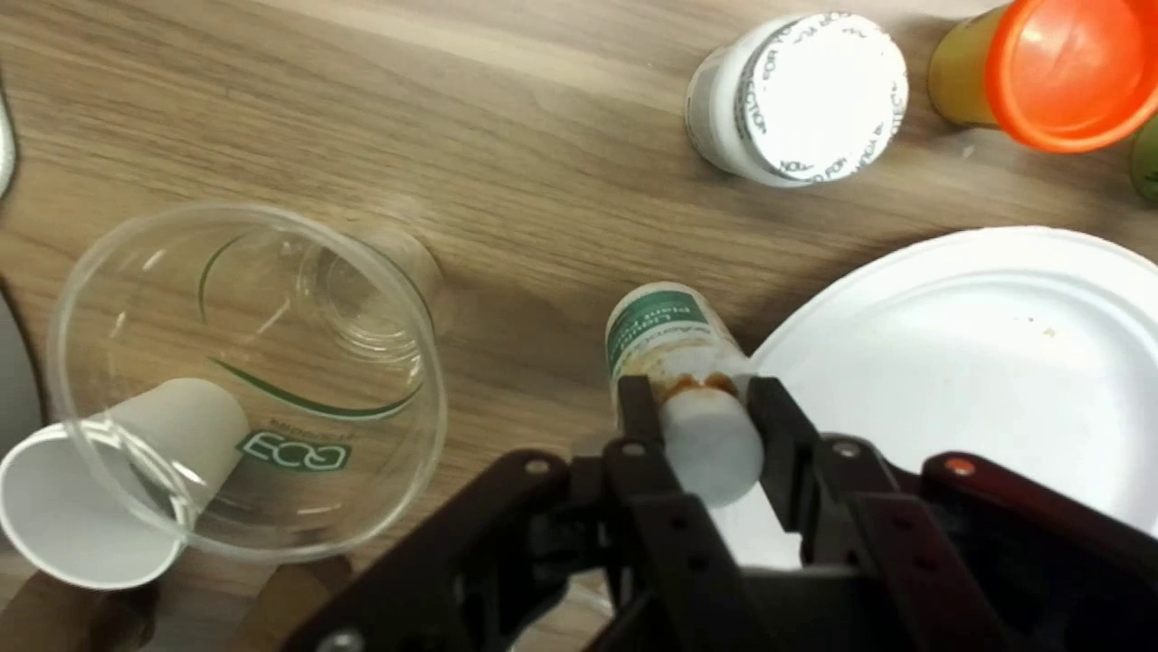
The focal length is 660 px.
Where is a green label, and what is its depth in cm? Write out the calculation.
Position in the image: (295, 455)
Edges: (241, 442), (345, 463)
Size in pixels = √((345 - 241)² + (463 - 442)²) = 106 px
Real size ≈ 3.2 cm
Depth = focal length · real size / size in pixels = 660 · 3.2 / 106 = 19.9 cm
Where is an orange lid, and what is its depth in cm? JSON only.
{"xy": [1071, 66], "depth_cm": 18.8}
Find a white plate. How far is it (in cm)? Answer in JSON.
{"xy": [974, 349], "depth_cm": 27.0}
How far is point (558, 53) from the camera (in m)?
0.239
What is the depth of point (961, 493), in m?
0.114
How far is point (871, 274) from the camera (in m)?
0.245
